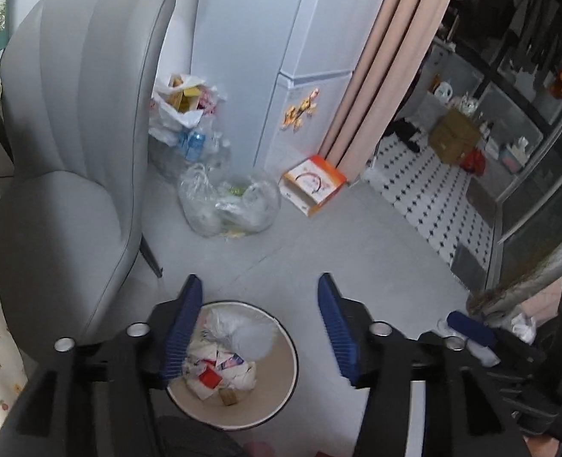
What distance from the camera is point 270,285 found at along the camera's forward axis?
969 millimetres

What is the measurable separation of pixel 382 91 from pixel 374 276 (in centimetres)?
79.7

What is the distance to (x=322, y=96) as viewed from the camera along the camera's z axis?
35.79 inches

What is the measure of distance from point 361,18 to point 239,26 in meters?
0.440

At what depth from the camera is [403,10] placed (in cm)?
65.2

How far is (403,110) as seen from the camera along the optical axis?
2.103 metres

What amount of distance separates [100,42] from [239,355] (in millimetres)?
761

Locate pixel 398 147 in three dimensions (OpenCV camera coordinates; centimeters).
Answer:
(94.3, -62.7, 187.7)

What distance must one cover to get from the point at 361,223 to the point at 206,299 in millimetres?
827

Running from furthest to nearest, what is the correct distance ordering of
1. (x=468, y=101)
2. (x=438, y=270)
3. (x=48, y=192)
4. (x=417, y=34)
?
(x=468, y=101)
(x=438, y=270)
(x=417, y=34)
(x=48, y=192)

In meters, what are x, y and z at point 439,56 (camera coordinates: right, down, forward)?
(1.414, -1.425, 1.595)

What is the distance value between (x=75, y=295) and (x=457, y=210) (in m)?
2.181

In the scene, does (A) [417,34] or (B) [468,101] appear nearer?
(A) [417,34]

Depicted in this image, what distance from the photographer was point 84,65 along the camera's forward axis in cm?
32.0

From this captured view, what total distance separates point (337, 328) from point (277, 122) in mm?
839

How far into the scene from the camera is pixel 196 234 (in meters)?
0.990

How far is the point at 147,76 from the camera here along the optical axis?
0.880 ft

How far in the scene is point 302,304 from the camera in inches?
37.83

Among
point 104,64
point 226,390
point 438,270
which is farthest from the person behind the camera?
point 438,270

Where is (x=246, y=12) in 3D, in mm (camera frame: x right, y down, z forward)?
(-94, -683, 625)

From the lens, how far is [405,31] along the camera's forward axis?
72.2cm

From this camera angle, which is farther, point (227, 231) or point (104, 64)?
point (227, 231)
